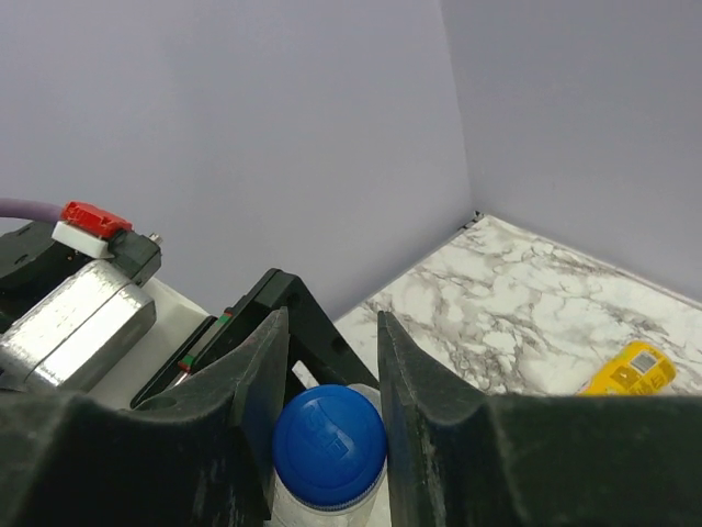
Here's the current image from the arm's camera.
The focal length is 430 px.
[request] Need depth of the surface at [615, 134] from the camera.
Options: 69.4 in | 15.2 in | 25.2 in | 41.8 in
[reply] 25.2 in
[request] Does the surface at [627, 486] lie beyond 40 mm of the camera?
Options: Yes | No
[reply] No
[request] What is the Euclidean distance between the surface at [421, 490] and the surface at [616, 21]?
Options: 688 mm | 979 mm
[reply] 688 mm
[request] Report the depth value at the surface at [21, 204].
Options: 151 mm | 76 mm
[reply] 151 mm
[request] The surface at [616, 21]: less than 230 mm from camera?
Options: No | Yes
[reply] No
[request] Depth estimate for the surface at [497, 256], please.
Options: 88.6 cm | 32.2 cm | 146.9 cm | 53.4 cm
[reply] 88.6 cm
